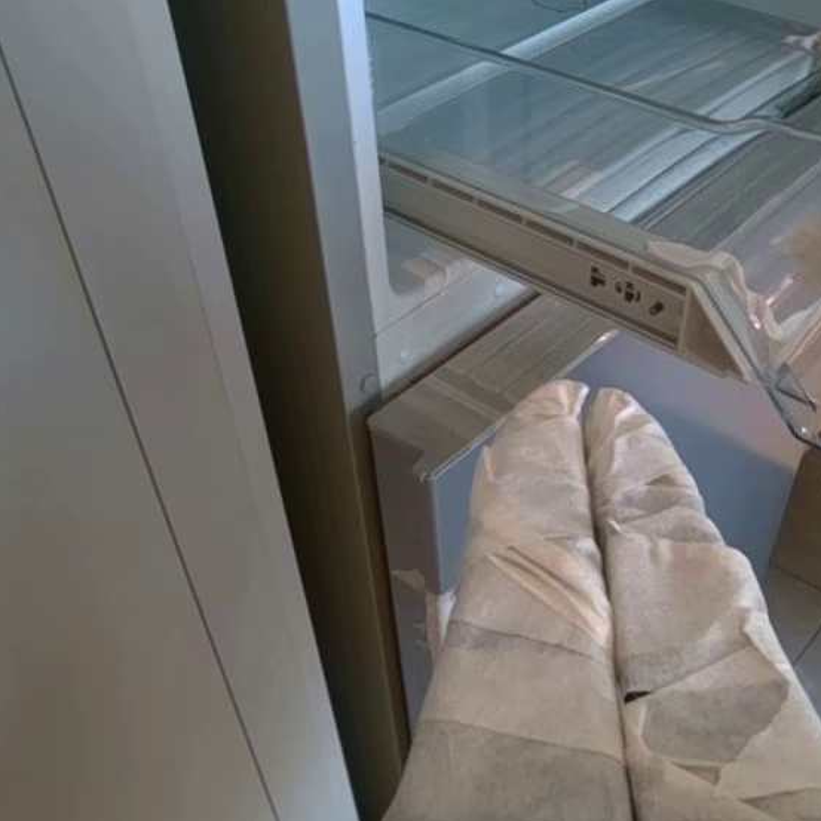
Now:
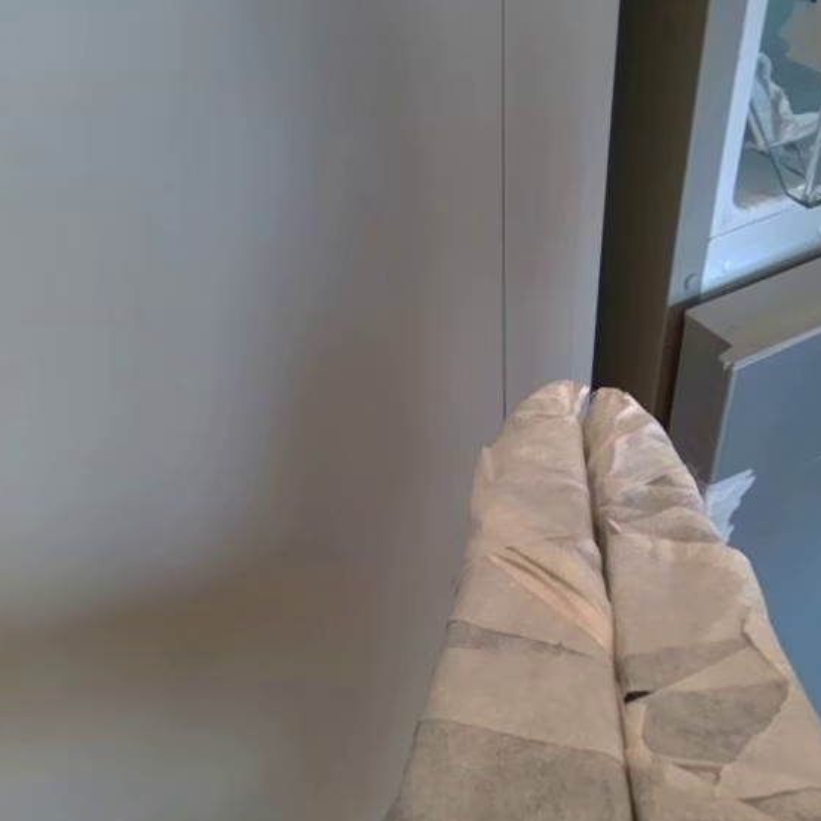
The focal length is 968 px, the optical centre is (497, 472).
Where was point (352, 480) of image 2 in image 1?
[6, 717]
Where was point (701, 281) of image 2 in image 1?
[378, 379]
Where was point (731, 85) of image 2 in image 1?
[352, 172]
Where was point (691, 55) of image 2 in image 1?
[294, 150]
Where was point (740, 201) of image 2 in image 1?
[398, 286]
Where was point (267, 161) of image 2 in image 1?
out of view
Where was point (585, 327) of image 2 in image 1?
[258, 461]
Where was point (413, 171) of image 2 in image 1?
out of view
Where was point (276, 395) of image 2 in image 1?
out of view
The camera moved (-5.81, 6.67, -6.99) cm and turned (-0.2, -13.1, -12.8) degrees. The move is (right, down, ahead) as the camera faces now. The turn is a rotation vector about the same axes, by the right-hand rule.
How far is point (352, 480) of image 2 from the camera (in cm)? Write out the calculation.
Match in image 1: (6, 717)
Lens distortion: small
Corrected for the turn = (6, 717) rotated by (0.2, 13.1, 12.8) degrees = (221, 611)
Shift in x = 221 - 352 = -131 px
Pixels from centre = 221 - 497 = -276 px
Depth = (focal length · move right - pixels from centre · move ahead) / shift = (968 · (-5.81) - (-276) · (-6.99)) / (-131) = (-5624.08 - 1929.24) / (-131) = -7553.32 / (-131) = 57.7 cm
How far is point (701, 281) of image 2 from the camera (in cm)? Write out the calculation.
Match in image 1: (378, 379)
Lens distortion: small
Corrected for the turn = (378, 379) rotated by (0.2, 13.1, 12.8) degrees = (622, 376)
Shift in y = 376 - 281 = 95 px
Pixels from centre = 376 - 472 = -96 px
Depth = (focal length · move down - pixels from centre · move ahead) / shift = (968 · 6.67 - (-96) · (-6.99)) / 95 = (6456.56 - 671.04) / 95 = 5785.52 / 95 = 60.9 cm
